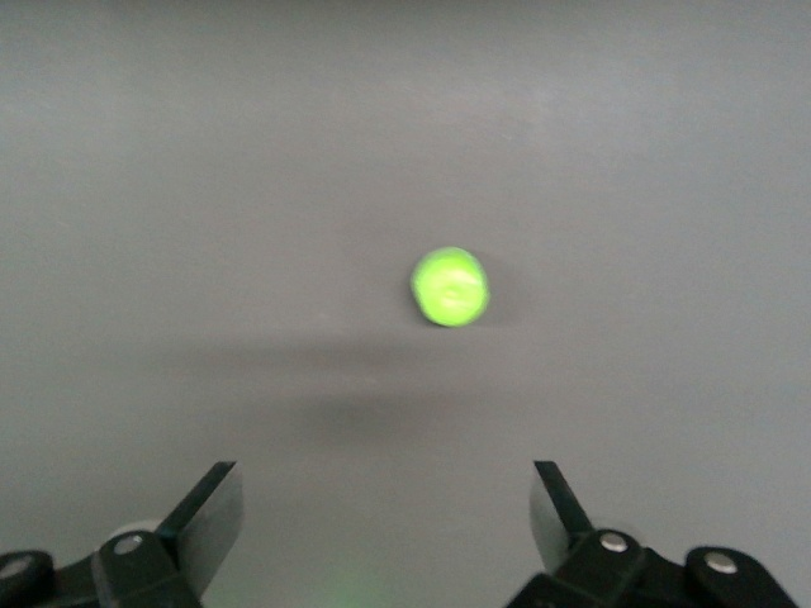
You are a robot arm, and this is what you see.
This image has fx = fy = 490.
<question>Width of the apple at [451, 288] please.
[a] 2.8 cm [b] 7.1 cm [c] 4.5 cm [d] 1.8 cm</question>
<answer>[b]</answer>
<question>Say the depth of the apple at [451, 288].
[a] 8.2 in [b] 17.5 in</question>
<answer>[b]</answer>
